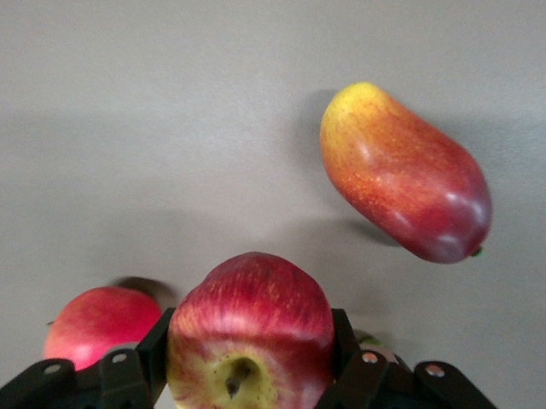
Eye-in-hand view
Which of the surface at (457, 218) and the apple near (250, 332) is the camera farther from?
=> The surface at (457, 218).
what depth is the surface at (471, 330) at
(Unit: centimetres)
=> 23.9 cm.
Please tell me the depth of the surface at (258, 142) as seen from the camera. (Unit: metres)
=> 0.231 m.
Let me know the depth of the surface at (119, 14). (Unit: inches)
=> 8.9 in.
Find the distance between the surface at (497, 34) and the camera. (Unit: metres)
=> 0.198 m.
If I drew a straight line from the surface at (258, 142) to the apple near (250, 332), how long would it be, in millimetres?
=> 148 mm.
